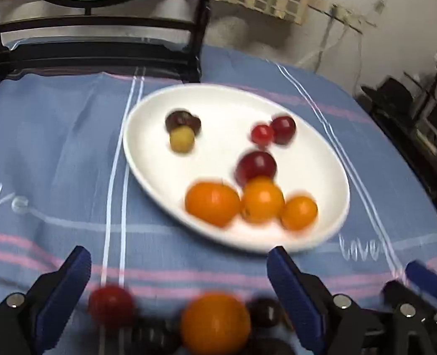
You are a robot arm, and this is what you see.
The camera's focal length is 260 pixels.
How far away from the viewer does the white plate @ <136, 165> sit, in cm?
about 20.8 centimeters
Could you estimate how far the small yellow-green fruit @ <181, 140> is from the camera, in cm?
about 25.9 centimeters
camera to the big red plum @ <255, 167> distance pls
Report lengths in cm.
about 23.8 centimeters
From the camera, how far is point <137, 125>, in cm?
about 25.5 centimeters
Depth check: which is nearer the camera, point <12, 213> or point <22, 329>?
point <22, 329>
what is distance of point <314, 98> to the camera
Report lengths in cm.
about 46.9 centimeters
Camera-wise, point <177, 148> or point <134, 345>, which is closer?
point <134, 345>
